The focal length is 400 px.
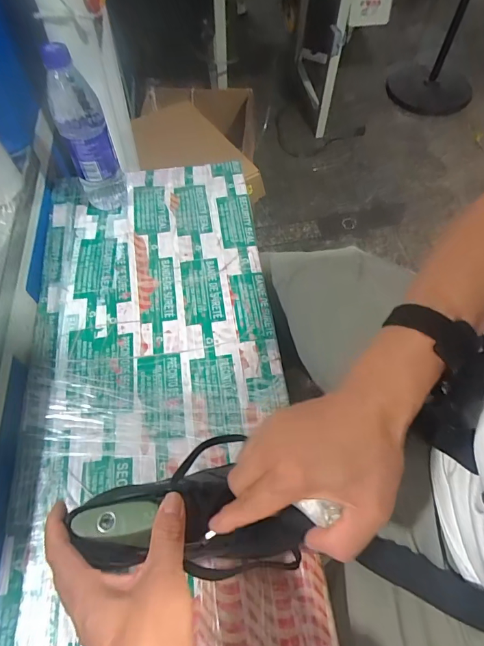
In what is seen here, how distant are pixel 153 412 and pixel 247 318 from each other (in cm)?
17.2

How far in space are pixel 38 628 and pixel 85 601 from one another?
0.485 feet

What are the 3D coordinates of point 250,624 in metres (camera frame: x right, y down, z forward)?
(0.008, 0.280, 0.370)

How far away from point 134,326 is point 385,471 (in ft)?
1.200

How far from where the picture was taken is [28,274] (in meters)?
0.562

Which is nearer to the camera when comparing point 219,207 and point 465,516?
point 465,516

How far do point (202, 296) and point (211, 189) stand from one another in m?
0.215

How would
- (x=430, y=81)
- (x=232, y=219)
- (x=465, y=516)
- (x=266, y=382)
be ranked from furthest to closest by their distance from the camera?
(x=430, y=81) → (x=232, y=219) → (x=266, y=382) → (x=465, y=516)

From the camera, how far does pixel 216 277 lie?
569 mm

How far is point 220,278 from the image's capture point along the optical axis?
0.567 m

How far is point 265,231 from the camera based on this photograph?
1589mm

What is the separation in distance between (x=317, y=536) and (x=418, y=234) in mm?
1452

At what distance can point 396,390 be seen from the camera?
0.294m

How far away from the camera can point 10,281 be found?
507 millimetres

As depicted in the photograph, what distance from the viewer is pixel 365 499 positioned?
272mm

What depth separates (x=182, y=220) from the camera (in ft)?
2.053

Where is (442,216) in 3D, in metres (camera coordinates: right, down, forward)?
(0.769, -0.409, 1.523)

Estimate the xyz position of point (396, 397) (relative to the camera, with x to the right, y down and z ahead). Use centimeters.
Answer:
(11.3, 5.5, 29.2)

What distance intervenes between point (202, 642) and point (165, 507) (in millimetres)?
154

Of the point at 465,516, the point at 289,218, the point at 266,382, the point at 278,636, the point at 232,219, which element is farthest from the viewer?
the point at 289,218

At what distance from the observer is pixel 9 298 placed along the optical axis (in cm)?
49.8

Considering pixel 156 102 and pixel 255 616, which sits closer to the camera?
pixel 255 616

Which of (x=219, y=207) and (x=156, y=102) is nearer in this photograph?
(x=219, y=207)
